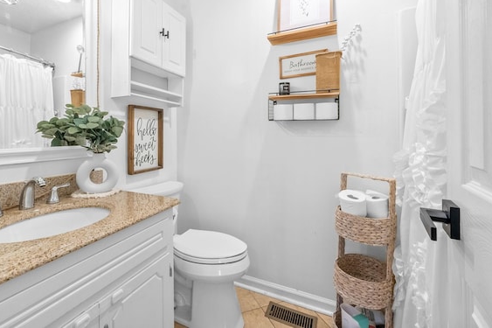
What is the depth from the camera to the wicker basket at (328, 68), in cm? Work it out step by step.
Edges: (329, 51), (328, 91)
Physical span across the view: about 25.0 cm
Span in the image = sqrt((329 - 328)^2 + (91 - 51)^2) = 40 px
Focal length: about 250 px
Distance = focal length * physical span / span in the image = 250 * 25.0 / 40 = 156.2 cm
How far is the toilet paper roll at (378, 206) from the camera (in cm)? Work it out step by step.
Edges: (375, 191), (376, 218)
Physical span across the view: about 14.2 cm
Span in the image = sqrt((376 - 375)^2 + (218 - 191)^2) = 27 px
Distance = focal length * physical span / span in the image = 250 * 14.2 / 27 = 131.5 cm
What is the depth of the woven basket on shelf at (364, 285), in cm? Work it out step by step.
Edges: (334, 282), (394, 282)
Physical span across the view: about 31.3 cm
Span in the image = 394 - 334 = 60 px
Distance = focal length * physical span / span in the image = 250 * 31.3 / 60 = 130.4 cm
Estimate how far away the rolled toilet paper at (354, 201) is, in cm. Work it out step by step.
Edges: (339, 203), (366, 203)
Physical span across the view: about 14.4 cm
Span in the image = 366 - 339 = 27 px
Distance = focal length * physical span / span in the image = 250 * 14.4 / 27 = 133.3 cm
